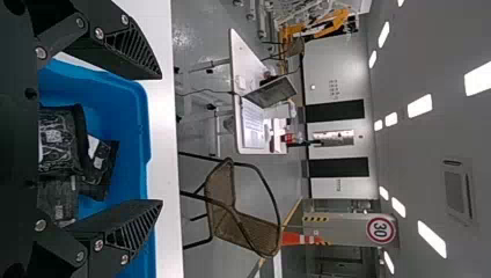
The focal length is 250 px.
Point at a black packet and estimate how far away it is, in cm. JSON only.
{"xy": [65, 161], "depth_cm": 27.8}
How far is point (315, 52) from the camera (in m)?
7.503
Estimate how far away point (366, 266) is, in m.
6.497
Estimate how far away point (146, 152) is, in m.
0.386
